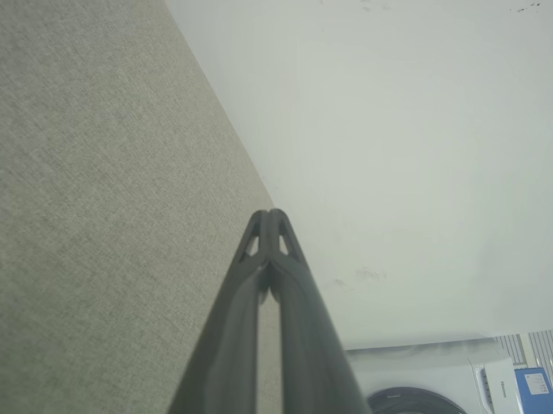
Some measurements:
The image puts the spot at <276, 122> at a depth of 0.609 m.
The distance between the lens and the spot at <58, 158> is 0.158 m.
Between the spot at <47, 351> and the spot at <424, 173>, the lens is nearest to the spot at <47, 351>.
The distance from the camera to the spot at <263, 68> comes out to 0.540 m.
Between the spot at <22, 251> and the spot at <263, 123>, the greater distance from the camera belongs to the spot at <263, 123>.
As the crow flies, the spot at <263, 123> to the spot at <22, 251> is 0.531 m.
